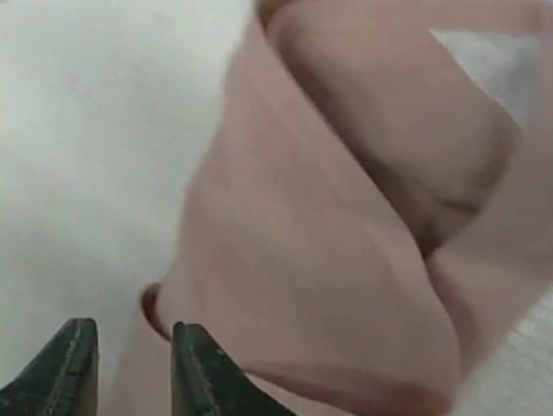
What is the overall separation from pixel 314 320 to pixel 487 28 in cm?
9.3

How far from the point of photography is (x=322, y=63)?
209 mm

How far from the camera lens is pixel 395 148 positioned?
0.21 meters

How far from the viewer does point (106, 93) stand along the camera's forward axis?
0.792 ft

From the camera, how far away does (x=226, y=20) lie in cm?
21.8

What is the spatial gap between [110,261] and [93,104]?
5.4 cm

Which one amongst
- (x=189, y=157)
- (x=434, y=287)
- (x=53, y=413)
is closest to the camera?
(x=53, y=413)

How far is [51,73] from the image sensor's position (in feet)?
0.81

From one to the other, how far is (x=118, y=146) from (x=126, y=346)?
0.07 metres

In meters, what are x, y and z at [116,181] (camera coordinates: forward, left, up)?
(0.249, 0.052, 0.009)

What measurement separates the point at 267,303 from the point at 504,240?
7.0cm

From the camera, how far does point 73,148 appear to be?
0.25 m

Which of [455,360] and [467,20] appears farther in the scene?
[455,360]

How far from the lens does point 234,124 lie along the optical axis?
22.5cm

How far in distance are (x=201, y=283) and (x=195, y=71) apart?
0.07 metres

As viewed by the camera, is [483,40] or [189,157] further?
[189,157]

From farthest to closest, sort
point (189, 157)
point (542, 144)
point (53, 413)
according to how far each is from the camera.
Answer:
point (189, 157), point (542, 144), point (53, 413)

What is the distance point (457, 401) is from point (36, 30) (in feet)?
0.56

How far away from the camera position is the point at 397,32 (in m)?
0.20

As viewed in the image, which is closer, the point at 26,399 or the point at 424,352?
the point at 26,399

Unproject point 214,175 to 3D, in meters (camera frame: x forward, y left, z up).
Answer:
(0.232, 0.019, 0.010)

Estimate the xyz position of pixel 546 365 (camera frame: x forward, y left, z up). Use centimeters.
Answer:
(20.8, -6.7, -4.0)

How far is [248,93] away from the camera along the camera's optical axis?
221 millimetres
